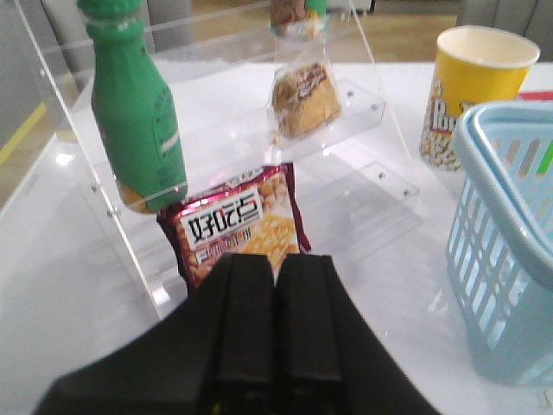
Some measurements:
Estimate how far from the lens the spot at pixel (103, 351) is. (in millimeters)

411mm

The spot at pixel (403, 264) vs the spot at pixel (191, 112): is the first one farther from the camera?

No

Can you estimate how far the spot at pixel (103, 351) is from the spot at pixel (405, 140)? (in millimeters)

518mm

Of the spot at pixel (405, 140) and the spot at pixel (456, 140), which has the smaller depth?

The spot at pixel (456, 140)

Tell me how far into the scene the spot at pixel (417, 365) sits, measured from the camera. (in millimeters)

401mm

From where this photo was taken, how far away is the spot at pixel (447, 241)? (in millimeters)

520mm

